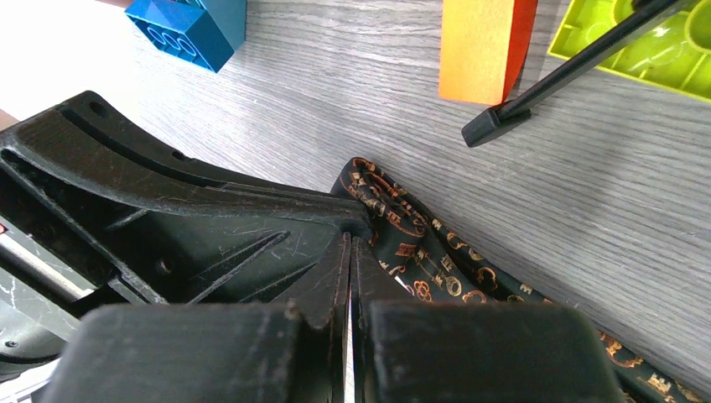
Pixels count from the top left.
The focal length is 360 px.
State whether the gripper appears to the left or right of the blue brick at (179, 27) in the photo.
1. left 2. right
2.
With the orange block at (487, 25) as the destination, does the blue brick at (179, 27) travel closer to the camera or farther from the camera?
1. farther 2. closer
2.
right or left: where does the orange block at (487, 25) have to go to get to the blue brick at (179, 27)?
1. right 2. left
2.
